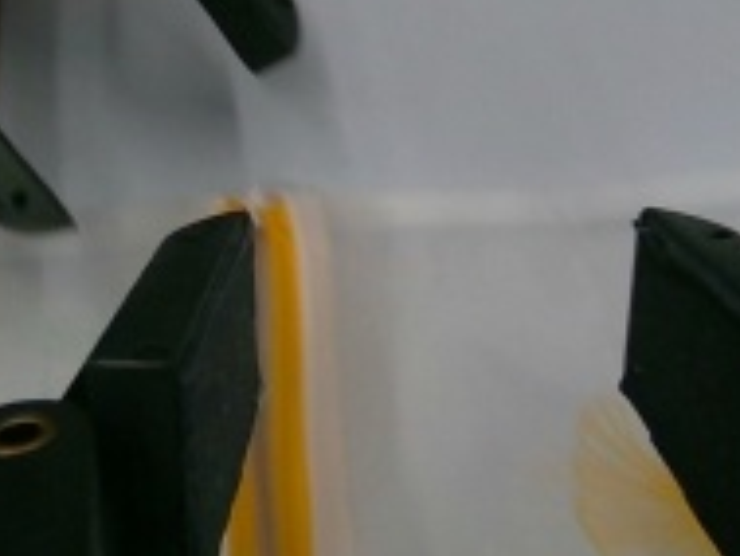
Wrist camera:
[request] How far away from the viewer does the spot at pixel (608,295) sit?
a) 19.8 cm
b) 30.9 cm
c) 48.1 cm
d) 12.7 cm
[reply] a) 19.8 cm
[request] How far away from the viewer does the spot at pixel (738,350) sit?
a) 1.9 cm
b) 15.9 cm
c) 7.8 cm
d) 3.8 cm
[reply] c) 7.8 cm
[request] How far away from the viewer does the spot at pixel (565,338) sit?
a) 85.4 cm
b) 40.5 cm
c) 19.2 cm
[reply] c) 19.2 cm
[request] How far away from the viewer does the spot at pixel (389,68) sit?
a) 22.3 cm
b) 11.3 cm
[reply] a) 22.3 cm
